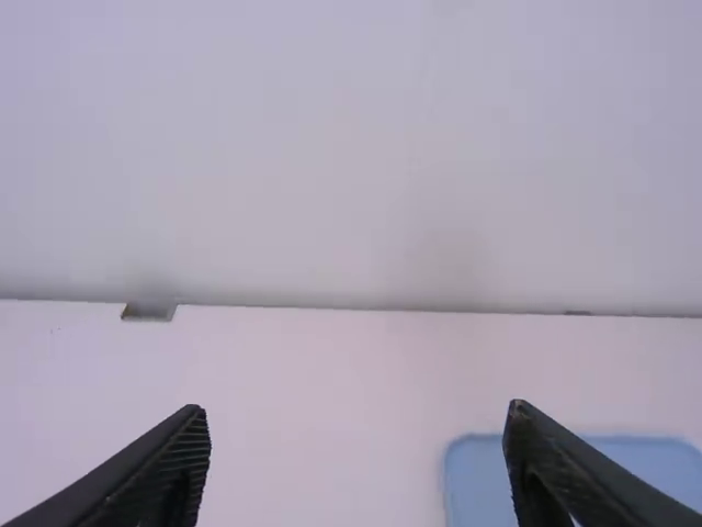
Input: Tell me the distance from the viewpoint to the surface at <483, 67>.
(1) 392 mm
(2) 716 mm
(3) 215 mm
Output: 1
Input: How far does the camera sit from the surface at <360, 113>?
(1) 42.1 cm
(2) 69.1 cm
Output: 1
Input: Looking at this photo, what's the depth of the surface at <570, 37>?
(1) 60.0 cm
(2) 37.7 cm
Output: 2
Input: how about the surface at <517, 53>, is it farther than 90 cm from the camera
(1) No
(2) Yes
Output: 1
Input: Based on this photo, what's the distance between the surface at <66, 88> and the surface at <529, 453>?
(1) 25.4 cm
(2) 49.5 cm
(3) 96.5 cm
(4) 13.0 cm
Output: 2
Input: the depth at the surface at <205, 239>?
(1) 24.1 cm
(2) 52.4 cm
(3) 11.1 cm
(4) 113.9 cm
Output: 2
